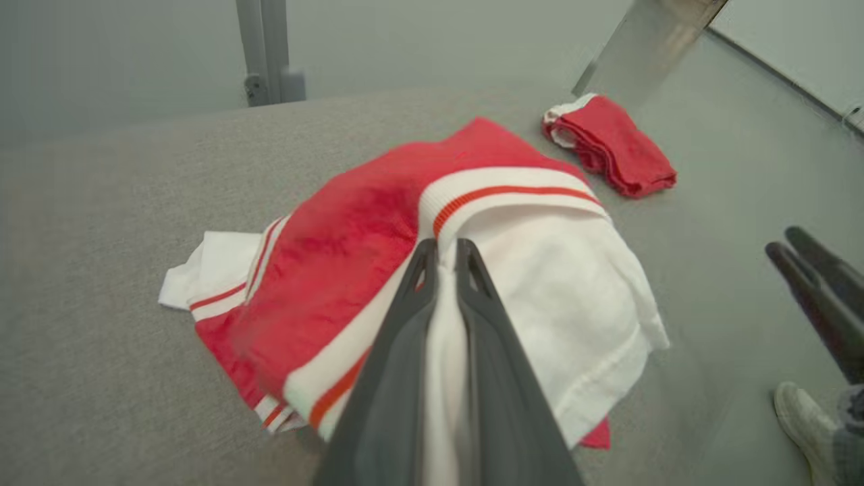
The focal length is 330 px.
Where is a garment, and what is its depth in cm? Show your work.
Position in the image: (589, 125)
Edges: (563, 104), (663, 188)
Span in the image = √((663 − 563)² + (188 − 104)²) = 131 px
Physical span ≈ 16.2 cm
Distance = focal length × physical span / span in the image = 330 × 16.2 / 131 = 40.8 cm
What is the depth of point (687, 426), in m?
0.253
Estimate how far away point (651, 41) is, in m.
2.581
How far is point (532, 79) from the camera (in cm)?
55.2
